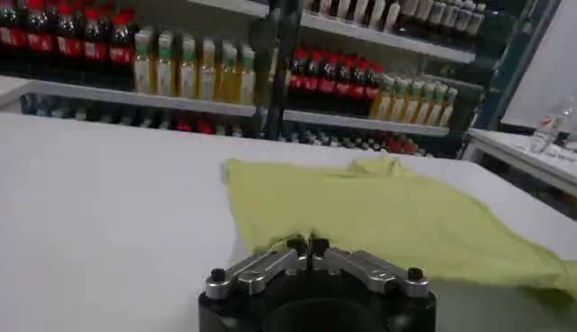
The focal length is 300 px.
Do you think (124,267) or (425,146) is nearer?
(124,267)

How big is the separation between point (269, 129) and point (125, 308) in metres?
0.894

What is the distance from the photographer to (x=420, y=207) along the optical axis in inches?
22.37

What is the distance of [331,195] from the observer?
0.535 metres

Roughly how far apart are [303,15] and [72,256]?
1038 mm

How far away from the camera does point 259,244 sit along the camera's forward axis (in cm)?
38.0

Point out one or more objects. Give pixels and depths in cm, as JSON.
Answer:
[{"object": "t-shirt", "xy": [397, 221], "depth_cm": 50.5}]

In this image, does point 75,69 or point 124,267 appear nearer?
point 124,267

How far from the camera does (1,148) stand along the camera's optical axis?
17.77 inches

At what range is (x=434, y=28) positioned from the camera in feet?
4.220

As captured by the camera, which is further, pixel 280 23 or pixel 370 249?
pixel 280 23

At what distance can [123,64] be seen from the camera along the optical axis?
0.990m

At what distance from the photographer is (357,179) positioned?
2.013 feet

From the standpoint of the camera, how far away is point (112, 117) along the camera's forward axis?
3.813ft

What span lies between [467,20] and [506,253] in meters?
1.214

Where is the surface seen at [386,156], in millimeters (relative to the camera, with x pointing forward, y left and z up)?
(768, -250, 34)

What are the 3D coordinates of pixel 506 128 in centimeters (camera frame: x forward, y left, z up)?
(247.8, -182.1, 34.6)

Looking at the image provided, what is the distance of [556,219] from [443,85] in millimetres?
972
